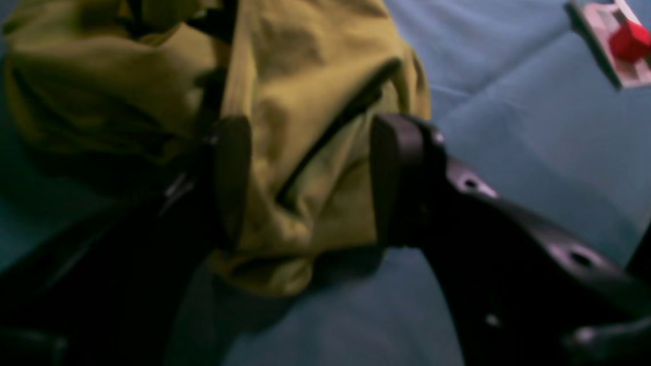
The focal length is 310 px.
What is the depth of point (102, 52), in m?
0.151
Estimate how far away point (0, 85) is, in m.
0.196
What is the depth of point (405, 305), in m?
0.173
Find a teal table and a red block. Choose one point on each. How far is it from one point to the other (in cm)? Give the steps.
Teal table: pixel (520, 127), depth: about 24.5 cm
Red block: pixel (626, 43), depth: about 30.6 cm
Offset across the image: about 17.5 cm
Depth offset = 30.6 - 24.5 = 6.1 cm
Straight-line distance = sqrt(offset across the image^2 + depth offset^2) = sqrt(17.5^2 + 6.1^2) = 18.5 cm
